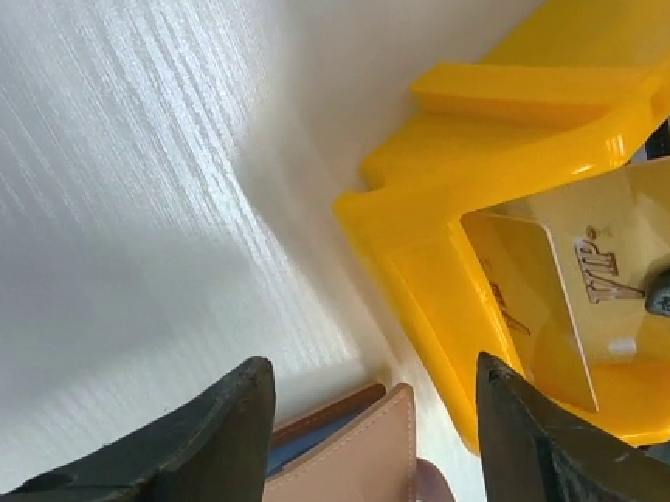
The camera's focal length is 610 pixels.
Depth check: is the point at (115,76) in front of the point at (390,336) from the camera's point of view? Return a boolean.
true
Depth check: is the point at (669,98) in front of the point at (379,487) from the camera's point of view? Return a boolean.
true
Depth check: is the point at (289,411) in front of the point at (214,152) from the camera's point of view? Return a boolean.
false
What's the depth of the point at (33,251) in this frame? Use a full sentence.
The point at (33,251) lies at roughly 13.6 cm from the camera.
